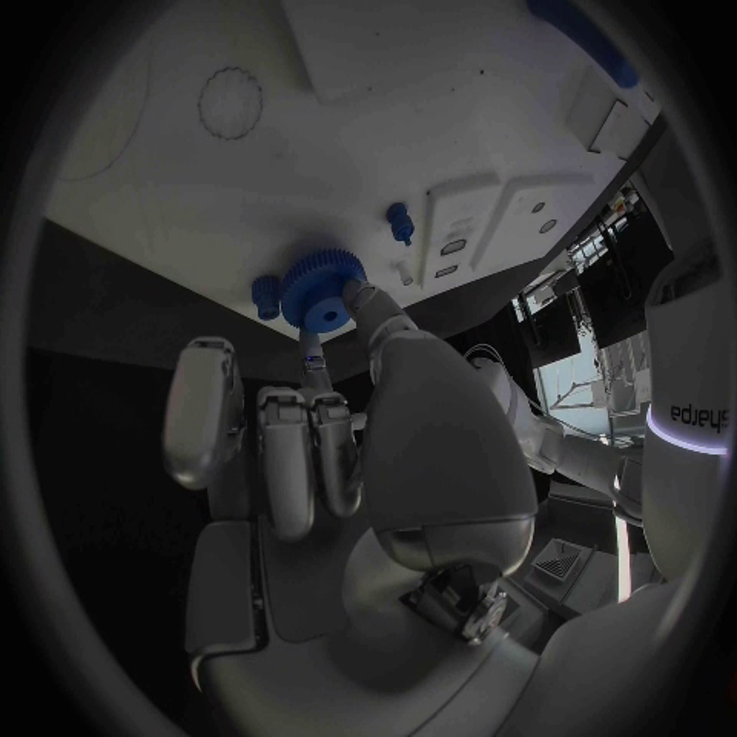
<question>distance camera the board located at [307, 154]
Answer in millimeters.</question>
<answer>I'd estimate 68 mm.</answer>
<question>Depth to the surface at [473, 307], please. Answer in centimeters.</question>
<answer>It's roughly 40.6 cm from the lens.</answer>
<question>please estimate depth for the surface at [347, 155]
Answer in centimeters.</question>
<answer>It's roughly 7.5 cm from the lens.</answer>
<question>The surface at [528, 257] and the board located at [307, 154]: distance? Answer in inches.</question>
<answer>Roughly 11.9 in in a straight line.</answer>
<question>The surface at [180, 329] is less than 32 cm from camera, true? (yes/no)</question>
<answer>Yes.</answer>
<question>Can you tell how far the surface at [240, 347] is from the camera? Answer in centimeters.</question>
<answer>The surface at [240, 347] sits about 21.2 cm away.</answer>
